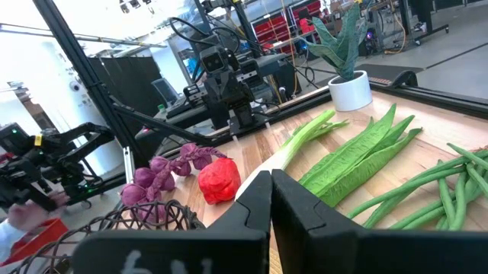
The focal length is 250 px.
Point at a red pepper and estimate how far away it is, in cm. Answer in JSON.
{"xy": [219, 177], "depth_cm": 44.9}
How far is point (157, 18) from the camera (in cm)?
429.5
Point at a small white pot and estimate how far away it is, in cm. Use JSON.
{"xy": [351, 95], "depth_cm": 61.6}
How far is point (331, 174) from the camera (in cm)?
33.7
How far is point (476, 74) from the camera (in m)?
2.534
